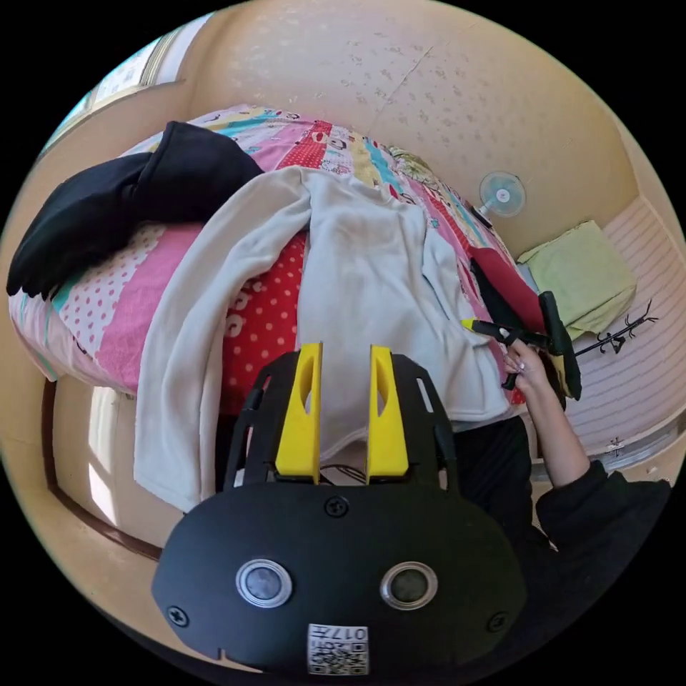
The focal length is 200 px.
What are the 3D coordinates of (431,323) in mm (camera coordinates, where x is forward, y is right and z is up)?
(303, 138, 43)

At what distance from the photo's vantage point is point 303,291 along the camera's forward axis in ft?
0.756

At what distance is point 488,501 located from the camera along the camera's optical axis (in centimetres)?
31.3

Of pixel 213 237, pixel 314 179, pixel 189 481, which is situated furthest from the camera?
pixel 314 179

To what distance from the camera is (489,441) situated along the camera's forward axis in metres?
0.427

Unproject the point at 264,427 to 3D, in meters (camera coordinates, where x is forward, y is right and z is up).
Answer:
(0.073, -0.032, -0.031)

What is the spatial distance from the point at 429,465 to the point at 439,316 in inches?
11.97

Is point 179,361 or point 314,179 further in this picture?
point 314,179

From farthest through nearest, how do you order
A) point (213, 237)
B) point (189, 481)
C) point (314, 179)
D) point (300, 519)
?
1. point (314, 179)
2. point (213, 237)
3. point (189, 481)
4. point (300, 519)

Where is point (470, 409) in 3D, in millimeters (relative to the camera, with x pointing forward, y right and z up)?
(307, 220, -104)

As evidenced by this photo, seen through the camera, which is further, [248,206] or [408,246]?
[408,246]

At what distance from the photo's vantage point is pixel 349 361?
8.74 inches

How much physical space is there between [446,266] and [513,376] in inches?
10.99

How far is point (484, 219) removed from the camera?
1064 millimetres

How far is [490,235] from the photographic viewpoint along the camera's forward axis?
3.311 ft

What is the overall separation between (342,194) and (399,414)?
0.431 metres

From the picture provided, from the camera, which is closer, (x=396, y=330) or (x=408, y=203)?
(x=396, y=330)

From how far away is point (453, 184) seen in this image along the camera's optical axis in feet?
3.493

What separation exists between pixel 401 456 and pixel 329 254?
0.851 feet

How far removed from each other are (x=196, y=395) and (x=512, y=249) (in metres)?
2.499

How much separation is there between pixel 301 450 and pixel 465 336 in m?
0.371

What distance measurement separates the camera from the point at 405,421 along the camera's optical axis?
3.04 inches

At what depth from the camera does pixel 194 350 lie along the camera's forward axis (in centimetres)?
13.8
